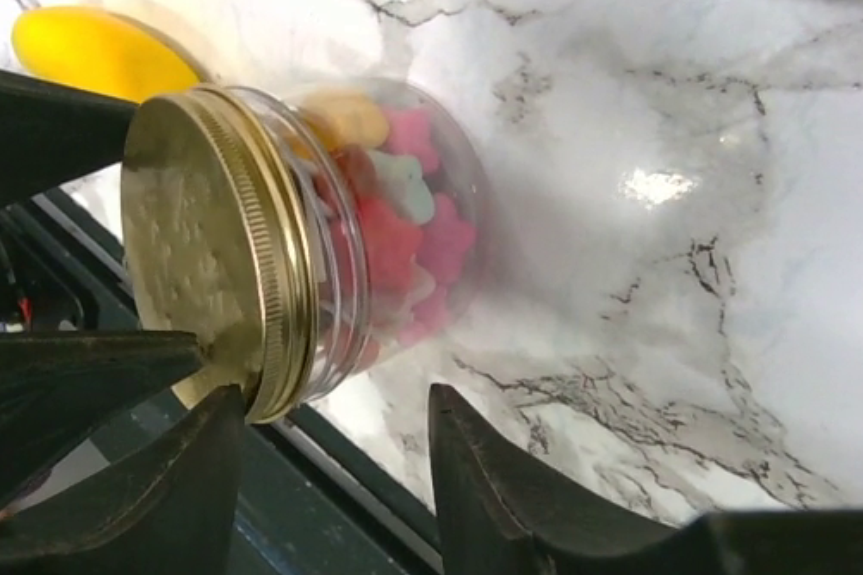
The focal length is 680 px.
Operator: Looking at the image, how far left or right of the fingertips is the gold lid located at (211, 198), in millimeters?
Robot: Roughly 26 millimeters to the left for the gold lid located at (211, 198).
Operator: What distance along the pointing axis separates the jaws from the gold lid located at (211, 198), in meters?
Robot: 0.032 meters more.
